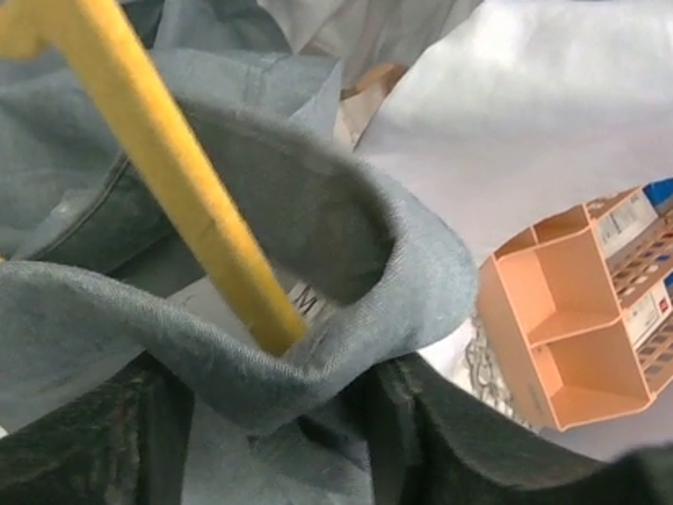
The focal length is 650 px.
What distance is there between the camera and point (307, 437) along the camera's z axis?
0.438 feet

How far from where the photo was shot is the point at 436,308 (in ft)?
0.42

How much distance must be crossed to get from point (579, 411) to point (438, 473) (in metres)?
0.55

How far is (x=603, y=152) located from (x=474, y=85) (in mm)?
96

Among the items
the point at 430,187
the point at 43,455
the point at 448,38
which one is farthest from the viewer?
the point at 430,187

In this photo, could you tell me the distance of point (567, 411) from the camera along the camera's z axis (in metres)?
0.57

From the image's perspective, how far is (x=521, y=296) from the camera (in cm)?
55.2

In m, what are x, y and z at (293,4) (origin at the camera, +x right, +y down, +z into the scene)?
(-0.028, -0.159, 0.409)

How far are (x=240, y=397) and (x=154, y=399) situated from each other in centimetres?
1.9

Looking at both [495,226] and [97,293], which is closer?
[97,293]

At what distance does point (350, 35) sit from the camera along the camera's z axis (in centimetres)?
41.7

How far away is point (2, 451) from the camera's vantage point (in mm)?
73

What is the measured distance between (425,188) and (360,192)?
0.21 meters

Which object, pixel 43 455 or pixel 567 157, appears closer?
pixel 43 455

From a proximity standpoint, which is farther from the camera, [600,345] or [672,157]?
[600,345]

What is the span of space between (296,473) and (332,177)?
0.07 metres

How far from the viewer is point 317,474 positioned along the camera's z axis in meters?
0.14

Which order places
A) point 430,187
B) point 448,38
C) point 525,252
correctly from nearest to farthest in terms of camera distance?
point 448,38 → point 430,187 → point 525,252

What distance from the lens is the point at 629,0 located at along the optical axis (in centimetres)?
22.7

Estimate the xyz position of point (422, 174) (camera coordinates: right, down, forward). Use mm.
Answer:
(41, -38, 315)

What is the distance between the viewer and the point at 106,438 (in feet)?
0.26

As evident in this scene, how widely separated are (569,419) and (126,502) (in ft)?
1.79

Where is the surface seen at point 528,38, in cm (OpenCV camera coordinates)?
(7.1, -8.0, 24.2)
